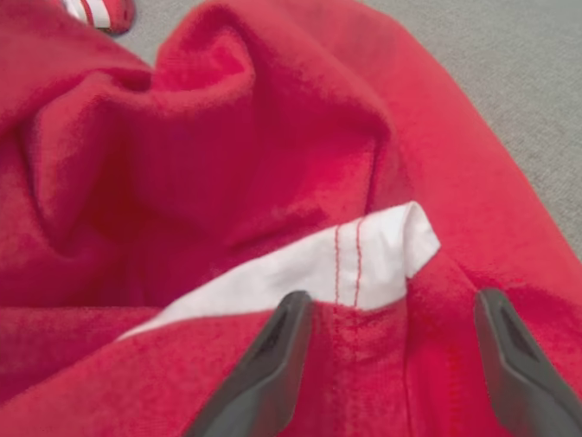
point (549, 176) vs point (481, 314), which is further away
Answer in JSON.
Answer: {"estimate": "point (549, 176)"}
Could you estimate how far point (438, 118) is from the camera (millimeters)? Answer in JSON.
Answer: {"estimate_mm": 136}
please estimate depth for point (508, 81)
(in millimeters) Answer in JSON.
Answer: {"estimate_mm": 192}
Work out which of point (278, 349) and point (550, 20) is closer to the camera. Answer in JSON.
Answer: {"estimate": "point (278, 349)"}
